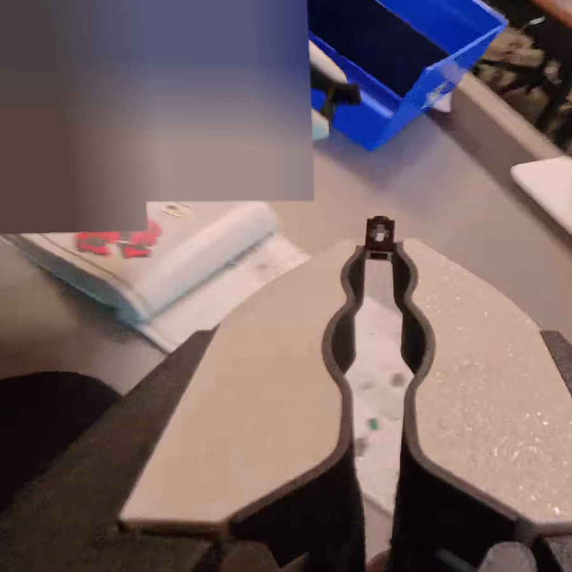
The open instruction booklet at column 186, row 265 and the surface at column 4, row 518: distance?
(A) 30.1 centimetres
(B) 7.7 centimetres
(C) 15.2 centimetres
C
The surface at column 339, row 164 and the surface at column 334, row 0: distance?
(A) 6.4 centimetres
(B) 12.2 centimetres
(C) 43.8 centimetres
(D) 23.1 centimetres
D
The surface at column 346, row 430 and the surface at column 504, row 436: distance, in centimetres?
2.3 centimetres
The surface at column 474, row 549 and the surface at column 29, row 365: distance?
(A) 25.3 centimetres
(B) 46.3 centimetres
A
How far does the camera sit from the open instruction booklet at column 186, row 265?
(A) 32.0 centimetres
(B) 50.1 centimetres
A
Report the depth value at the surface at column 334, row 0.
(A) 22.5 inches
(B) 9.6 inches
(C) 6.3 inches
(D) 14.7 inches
A
